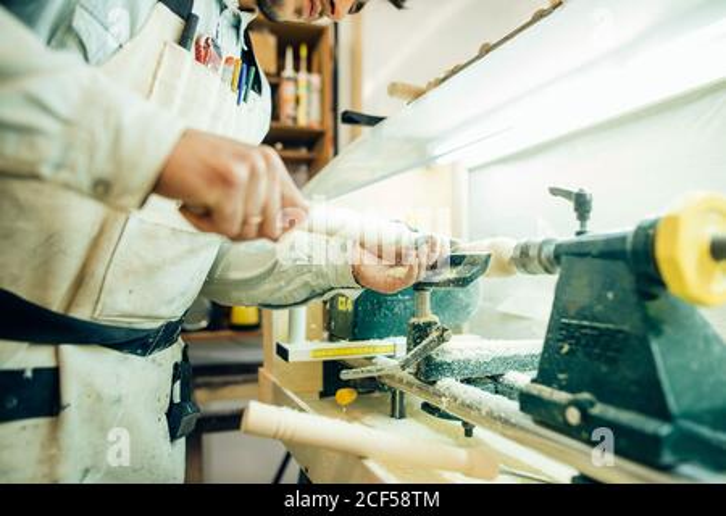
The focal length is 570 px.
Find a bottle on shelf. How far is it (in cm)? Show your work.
Pixel: (302, 87)
Edges: (302, 124), (304, 44)
Size in the image = sqrt((304 - 302)**2 + (124 - 44)**2) = 80 px
Actual size ~ 22.0 cm
Distance = focal length * actual size / size in the image = 570 * 22.0 / 80 = 156.8 cm
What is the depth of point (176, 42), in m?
0.563
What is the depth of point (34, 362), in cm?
48.1
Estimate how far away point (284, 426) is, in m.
0.418
